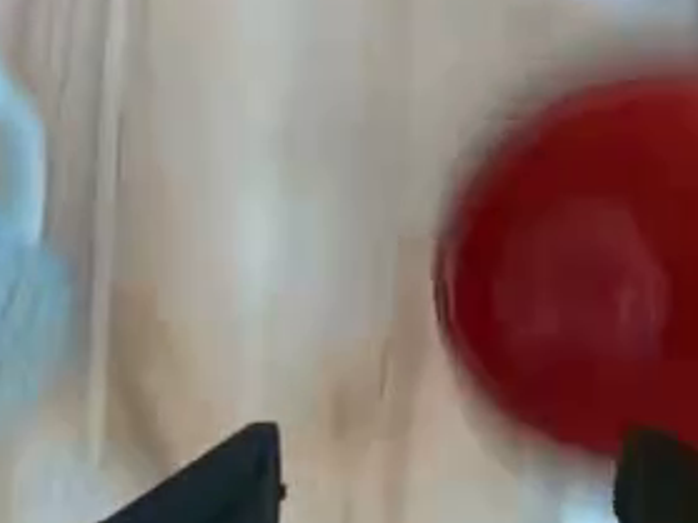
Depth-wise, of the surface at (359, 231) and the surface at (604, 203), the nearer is the surface at (604, 203).
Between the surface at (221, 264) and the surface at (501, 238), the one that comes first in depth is the surface at (501, 238).
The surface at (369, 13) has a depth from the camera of 10.0 inches.
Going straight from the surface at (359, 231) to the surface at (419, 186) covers 0.9 inches.
